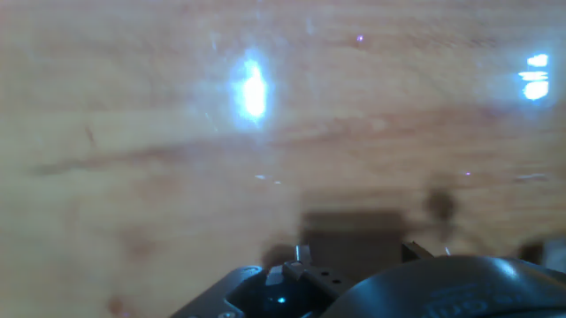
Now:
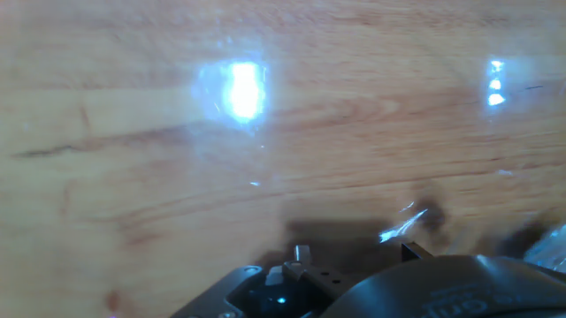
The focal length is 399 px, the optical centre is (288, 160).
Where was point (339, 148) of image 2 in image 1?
[331, 165]
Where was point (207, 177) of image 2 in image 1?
[205, 193]
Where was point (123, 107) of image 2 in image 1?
[127, 126]
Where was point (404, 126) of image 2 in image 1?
[394, 144]
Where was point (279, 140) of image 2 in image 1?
[274, 157]
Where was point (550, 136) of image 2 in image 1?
[537, 153]
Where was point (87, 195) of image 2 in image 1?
[93, 209]
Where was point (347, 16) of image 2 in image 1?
[339, 39]
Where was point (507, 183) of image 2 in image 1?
[494, 199]
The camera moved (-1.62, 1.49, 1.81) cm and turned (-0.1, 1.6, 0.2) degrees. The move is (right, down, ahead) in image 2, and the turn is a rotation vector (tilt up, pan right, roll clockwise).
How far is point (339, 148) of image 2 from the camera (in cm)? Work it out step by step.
Match in image 1: (331, 165)
Lens distortion: small
Corrected for the turn = (331, 165) rotated by (0.1, -1.6, -0.2) degrees = (320, 164)
Parallax in x = 320 − 339 = -19 px
Pixels from centre = 320 − 288 = 32 px
Depth = (focal length × move right − pixels from centre × move ahead) ÷ parallax = (399 × (-1.62) − 32 × 1.81) ÷ (-19) = (-646.38 − 57.92) ÷ (-19) = -704.3 ÷ (-19) = 37.1 cm
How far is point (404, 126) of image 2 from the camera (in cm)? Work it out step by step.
Match in image 1: (394, 144)
Lens distortion: small
Corrected for the turn = (394, 144) rotated by (0.1, -1.6, -0.2) degrees = (382, 143)
Parallax in x = 382 − 404 = -22 px
Pixels from centre = 382 − 288 = 94 px
Depth = (focal length × move right − pixels from centre × move ahead) ÷ parallax = (399 × (-1.62) − 94 × 1.81) ÷ (-22) = (-646.38 − 170.14) ÷ (-22) = -816.52 ÷ (-22) = 37.1 cm
